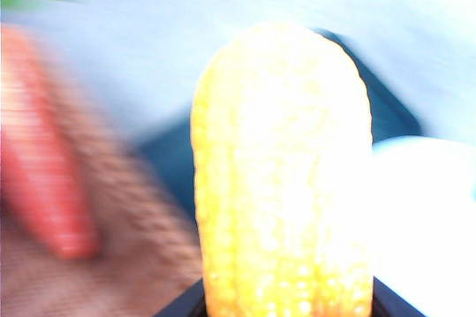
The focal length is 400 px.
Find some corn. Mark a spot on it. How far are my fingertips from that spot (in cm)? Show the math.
Where the fingertips would meet: pixel (292, 279), depth ≈ 12.3 cm
Corn: pixel (283, 210), depth ≈ 8.1 cm
Ahead = object depth - fingertip depth = 8.1 - 12.3 = -4.2 cm
Right of the fingertips ≈ -0.2 cm
Down from the fingertips ≈ -2.4 cm
Total distance = √(ahead² + right² + down²) = √((-4.2)² + (-0.2)² + (-2.4)²) = 4.8 cm
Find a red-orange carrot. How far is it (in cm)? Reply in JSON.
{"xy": [45, 165], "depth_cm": 23.9}
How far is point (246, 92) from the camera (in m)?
0.085
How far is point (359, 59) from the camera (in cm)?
42.7
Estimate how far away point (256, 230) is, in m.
0.081
